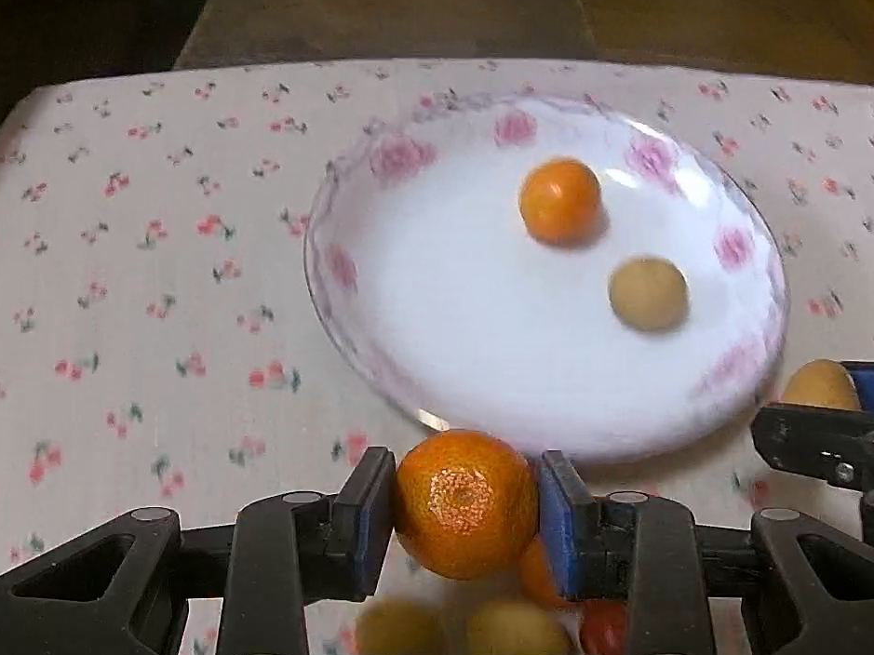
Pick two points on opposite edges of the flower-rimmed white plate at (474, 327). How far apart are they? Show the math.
Real size: about 18.1 cm
Opposite edges: (306, 242), (786, 309)
Apparent size = sqrt((786 - 306)^2 + (309 - 242)^2) = 485 px
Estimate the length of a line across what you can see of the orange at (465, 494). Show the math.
Real size: about 3.1 cm
Opposite edges: (465, 431), (465, 579)
Apparent size = 579 - 431 = 148 px
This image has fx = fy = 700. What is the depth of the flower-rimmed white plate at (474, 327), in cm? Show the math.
Distance = focal length * real size / apparent size = 700 * 18.1 / 485 = 26.1 cm
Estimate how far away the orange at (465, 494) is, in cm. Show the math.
Distance = focal length * real size / apparent size = 700 * 3.1 / 148 = 14.7 cm
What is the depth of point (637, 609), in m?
0.073
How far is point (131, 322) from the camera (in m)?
0.258
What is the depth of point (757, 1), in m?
1.091
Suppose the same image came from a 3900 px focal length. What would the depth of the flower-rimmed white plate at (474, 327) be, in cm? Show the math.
Distance = focal length * real size / apparent size = 3900 * 18.1 / 485 = 145.5 cm
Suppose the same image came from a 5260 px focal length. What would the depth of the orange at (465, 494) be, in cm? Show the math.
Distance = focal length * real size / apparent size = 5260 * 3.1 / 148 = 110.2 cm
